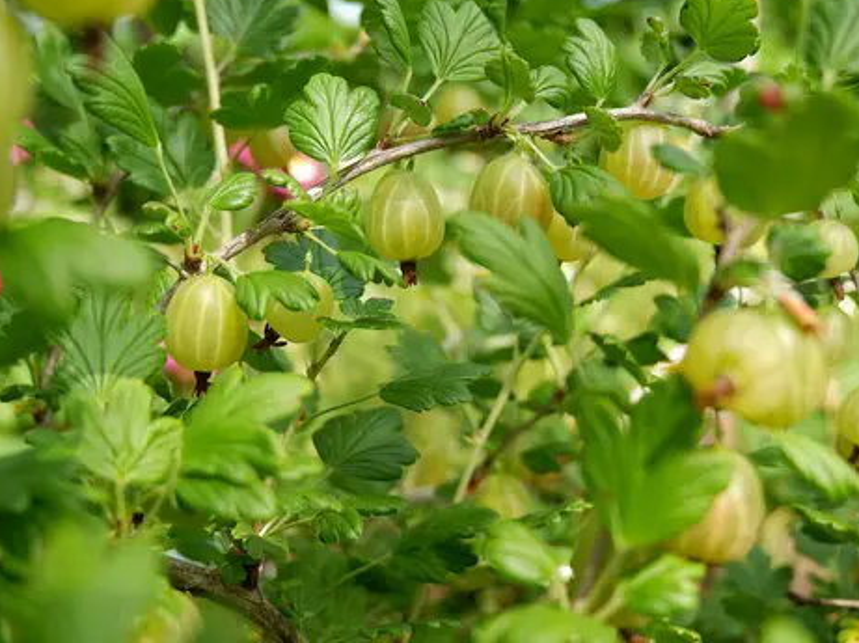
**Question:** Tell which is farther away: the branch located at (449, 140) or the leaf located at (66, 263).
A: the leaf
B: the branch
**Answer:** B

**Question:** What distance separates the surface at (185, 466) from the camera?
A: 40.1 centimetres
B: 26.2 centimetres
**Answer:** B

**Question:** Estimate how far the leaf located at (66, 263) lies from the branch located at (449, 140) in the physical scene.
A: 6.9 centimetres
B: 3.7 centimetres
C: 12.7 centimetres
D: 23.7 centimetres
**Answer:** C

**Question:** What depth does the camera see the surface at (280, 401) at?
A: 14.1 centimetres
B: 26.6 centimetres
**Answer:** B

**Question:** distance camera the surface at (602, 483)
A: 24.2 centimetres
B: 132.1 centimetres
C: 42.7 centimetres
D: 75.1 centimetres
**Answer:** A

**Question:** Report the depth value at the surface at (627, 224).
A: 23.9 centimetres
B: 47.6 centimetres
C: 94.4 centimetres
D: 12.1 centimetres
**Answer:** A

